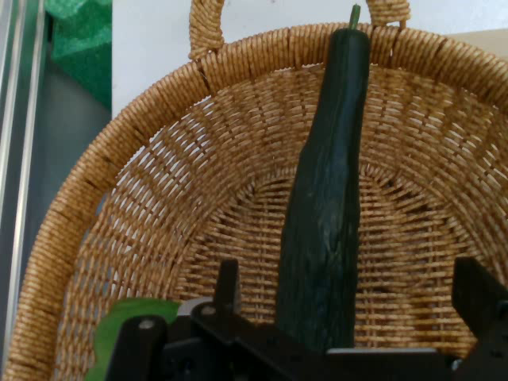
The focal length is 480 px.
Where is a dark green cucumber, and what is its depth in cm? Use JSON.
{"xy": [318, 277], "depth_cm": 20.4}
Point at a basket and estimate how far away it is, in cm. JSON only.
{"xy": [216, 134], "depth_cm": 28.4}
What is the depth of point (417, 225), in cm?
25.7
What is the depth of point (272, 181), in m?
0.291
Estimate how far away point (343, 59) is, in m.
0.223
